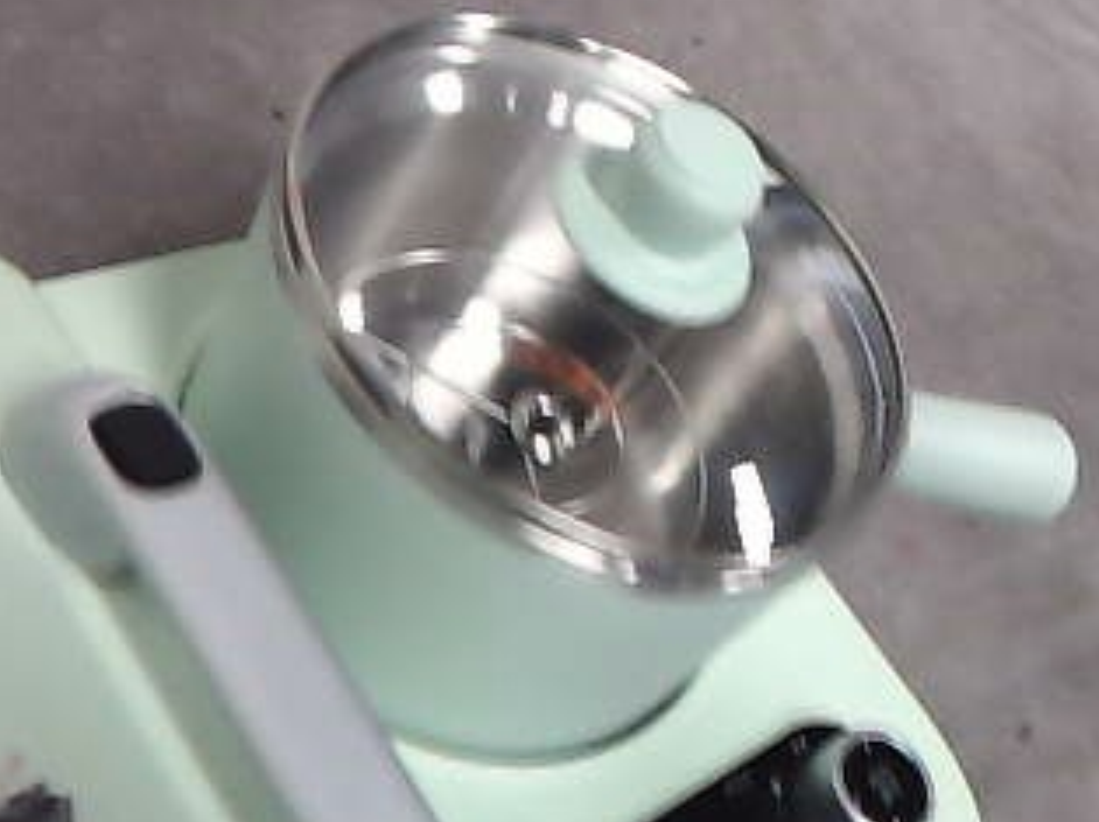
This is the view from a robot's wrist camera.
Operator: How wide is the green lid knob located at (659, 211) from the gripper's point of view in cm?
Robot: ~4.4 centimeters
